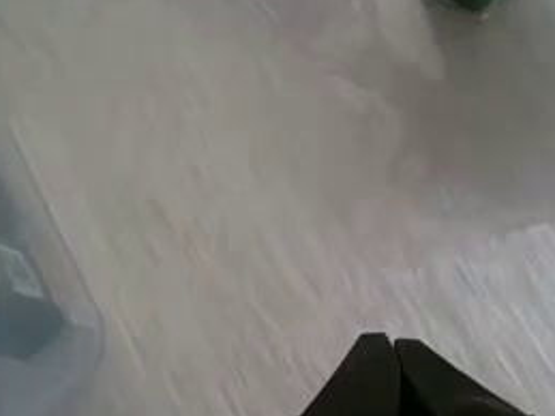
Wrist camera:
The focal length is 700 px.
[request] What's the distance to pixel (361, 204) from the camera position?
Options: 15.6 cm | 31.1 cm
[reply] 31.1 cm
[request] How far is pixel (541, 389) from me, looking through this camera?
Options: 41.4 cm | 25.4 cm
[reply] 25.4 cm
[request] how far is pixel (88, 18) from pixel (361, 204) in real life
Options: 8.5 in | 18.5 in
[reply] 8.5 in
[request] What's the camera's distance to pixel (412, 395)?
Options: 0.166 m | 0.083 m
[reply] 0.083 m
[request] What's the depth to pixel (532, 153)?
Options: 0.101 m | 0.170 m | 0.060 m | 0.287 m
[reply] 0.287 m
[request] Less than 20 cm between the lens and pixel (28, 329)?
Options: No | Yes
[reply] No
